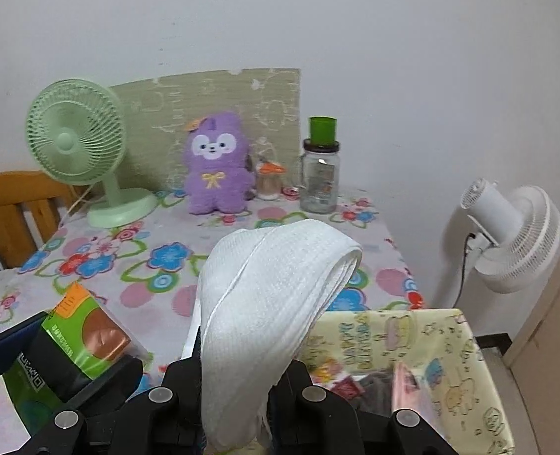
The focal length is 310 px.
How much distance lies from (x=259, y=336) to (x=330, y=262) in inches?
1.03

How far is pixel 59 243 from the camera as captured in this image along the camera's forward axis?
51.6 cm

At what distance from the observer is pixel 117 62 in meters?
0.567

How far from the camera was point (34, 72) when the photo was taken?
1.753 feet

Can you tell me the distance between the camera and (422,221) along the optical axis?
788 mm

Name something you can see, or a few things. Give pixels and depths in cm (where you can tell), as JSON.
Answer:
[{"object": "yellow patterned fabric basket", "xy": [466, 365], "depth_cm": 21.0}, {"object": "folded white towel", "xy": [272, 296], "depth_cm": 7.9}, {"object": "white floor fan", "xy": [511, 236]}]

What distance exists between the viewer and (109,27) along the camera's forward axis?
51.8cm

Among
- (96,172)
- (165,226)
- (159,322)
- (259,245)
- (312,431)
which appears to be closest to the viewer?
(312,431)

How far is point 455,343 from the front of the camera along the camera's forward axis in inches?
9.33

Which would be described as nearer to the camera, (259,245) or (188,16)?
(259,245)

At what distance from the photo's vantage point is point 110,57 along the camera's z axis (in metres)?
0.557

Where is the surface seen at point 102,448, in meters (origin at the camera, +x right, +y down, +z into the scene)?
(-0.043, 0.055, 0.052)

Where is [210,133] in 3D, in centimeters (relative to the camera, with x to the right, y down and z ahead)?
(-14.1, -19.9, 61.1)

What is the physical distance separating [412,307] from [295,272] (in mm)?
371

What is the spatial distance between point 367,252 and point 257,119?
0.379 metres

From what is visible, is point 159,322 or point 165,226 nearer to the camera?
point 159,322

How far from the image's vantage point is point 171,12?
0.521 m

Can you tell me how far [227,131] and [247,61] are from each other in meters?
0.169
